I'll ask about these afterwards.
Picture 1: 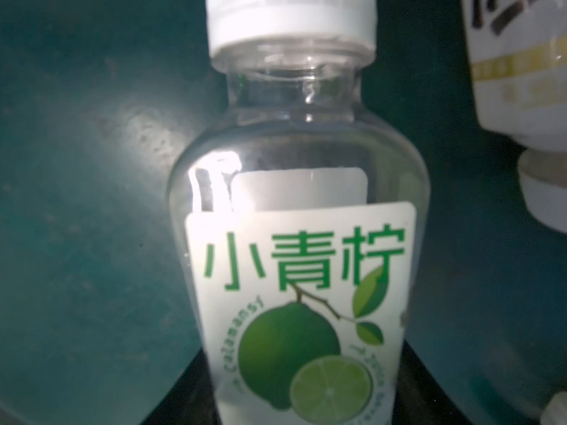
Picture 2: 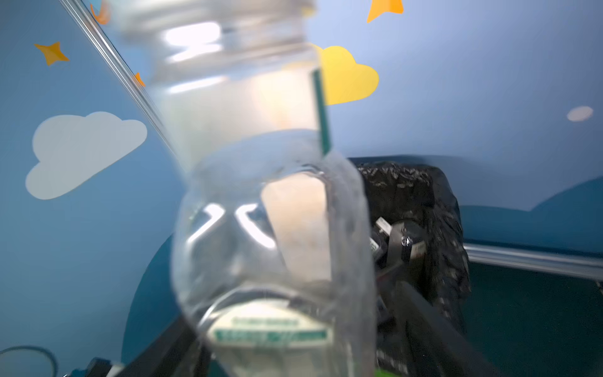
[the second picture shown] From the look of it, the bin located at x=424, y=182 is 39 cm from the camera.
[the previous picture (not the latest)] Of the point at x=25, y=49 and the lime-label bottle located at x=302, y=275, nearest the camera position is the lime-label bottle located at x=302, y=275.
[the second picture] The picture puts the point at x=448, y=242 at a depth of 27 cm.
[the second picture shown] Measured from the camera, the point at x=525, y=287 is 51 cm away.
